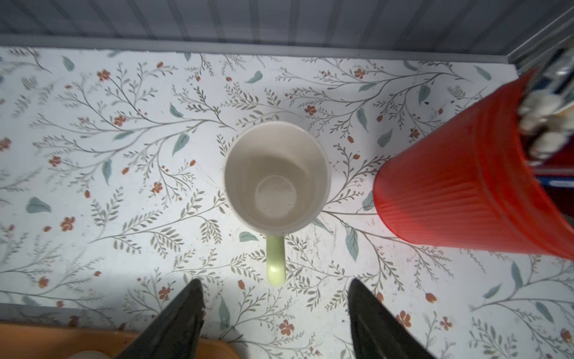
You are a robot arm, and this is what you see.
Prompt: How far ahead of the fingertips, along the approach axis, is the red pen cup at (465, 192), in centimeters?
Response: 5.2 centimeters

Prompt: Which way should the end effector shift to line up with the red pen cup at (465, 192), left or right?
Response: Right

